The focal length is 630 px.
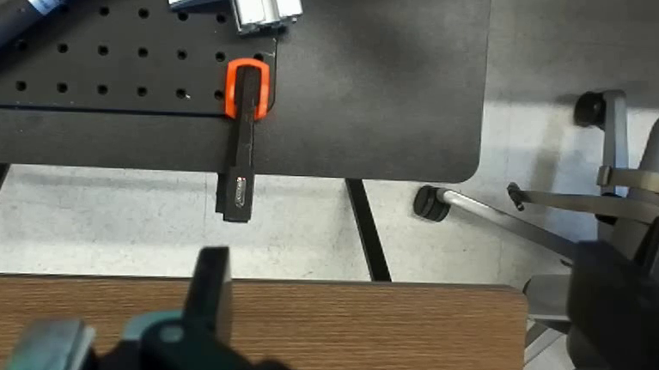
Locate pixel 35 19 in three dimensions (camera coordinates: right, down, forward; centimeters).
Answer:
(-20.5, -11.6, 43.3)

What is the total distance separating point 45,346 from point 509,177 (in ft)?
4.267

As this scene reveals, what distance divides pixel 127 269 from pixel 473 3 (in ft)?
2.927

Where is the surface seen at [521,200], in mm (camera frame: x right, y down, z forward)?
(376, 31, 1259)

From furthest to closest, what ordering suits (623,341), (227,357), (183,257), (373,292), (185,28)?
(183,257), (373,292), (185,28), (623,341), (227,357)

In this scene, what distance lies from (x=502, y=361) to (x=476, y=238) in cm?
79.1

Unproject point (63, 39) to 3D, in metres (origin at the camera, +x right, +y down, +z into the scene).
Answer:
(-0.199, -0.108, 0.465)

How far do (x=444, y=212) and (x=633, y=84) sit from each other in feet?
1.610

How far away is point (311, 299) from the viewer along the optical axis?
1.733 feet

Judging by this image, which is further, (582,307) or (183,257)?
(183,257)

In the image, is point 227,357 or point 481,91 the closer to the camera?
point 227,357

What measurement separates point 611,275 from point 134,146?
412 mm

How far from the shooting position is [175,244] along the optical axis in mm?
1207

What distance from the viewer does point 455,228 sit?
52.44 inches

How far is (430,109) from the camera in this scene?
53.3cm

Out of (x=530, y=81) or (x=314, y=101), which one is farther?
(x=530, y=81)

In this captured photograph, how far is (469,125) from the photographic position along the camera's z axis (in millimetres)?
541

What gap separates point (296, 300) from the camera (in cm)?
52.6

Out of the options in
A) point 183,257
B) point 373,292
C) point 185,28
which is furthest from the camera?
point 183,257

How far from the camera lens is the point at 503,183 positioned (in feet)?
4.373

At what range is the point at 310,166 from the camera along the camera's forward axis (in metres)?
0.517

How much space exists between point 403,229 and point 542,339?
0.346 meters

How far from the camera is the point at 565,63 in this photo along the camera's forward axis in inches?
52.68
